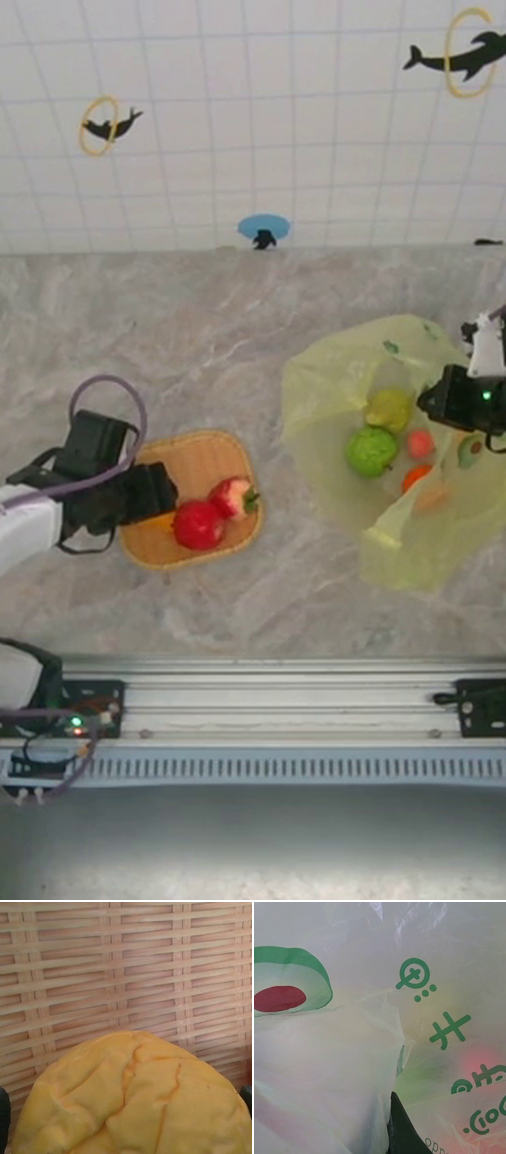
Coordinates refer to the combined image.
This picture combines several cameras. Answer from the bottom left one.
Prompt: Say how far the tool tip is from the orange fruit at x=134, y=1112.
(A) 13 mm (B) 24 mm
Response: B

